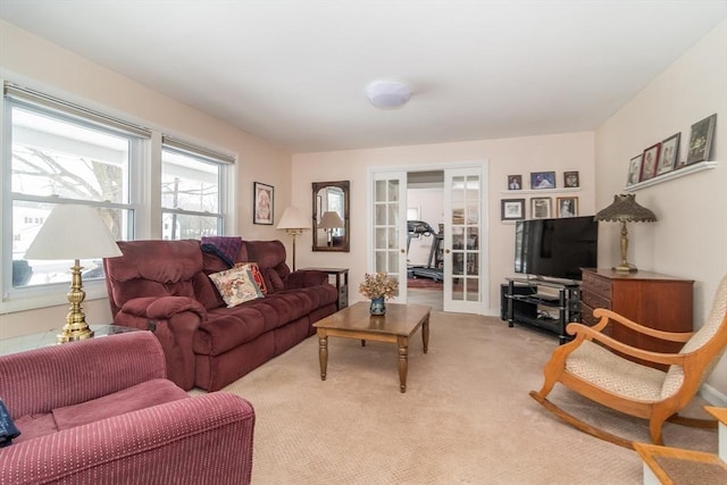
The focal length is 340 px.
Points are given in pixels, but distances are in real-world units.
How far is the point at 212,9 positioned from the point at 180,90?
1322 mm

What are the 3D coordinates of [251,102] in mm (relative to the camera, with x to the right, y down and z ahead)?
(-1088, -1359, 3301)

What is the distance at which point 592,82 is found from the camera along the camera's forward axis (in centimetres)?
286

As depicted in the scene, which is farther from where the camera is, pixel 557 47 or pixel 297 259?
pixel 297 259

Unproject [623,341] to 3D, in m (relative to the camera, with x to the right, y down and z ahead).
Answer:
(1.74, 0.66, 2.27)

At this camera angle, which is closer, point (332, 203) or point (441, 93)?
point (441, 93)

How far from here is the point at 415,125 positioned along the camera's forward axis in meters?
3.93

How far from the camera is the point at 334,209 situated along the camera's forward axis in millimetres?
5219

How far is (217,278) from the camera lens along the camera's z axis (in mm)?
3172

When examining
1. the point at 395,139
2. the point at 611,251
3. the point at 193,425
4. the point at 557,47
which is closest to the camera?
the point at 193,425

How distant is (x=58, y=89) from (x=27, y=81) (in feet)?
0.55

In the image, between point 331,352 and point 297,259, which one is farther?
point 297,259

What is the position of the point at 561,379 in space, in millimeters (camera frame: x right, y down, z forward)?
(1122, 778, 1921)

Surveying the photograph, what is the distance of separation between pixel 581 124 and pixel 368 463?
4146 millimetres

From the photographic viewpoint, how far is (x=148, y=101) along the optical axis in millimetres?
2986

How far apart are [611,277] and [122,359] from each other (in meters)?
2.94

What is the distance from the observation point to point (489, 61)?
252cm

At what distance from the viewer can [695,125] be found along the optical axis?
2283 mm

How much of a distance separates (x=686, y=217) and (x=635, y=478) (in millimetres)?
1864

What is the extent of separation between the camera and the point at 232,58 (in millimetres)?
2480

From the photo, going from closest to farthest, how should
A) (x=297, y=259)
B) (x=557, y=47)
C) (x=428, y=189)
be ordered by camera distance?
(x=557, y=47)
(x=297, y=259)
(x=428, y=189)

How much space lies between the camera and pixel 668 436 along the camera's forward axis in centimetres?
182

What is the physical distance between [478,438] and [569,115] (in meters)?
3.39
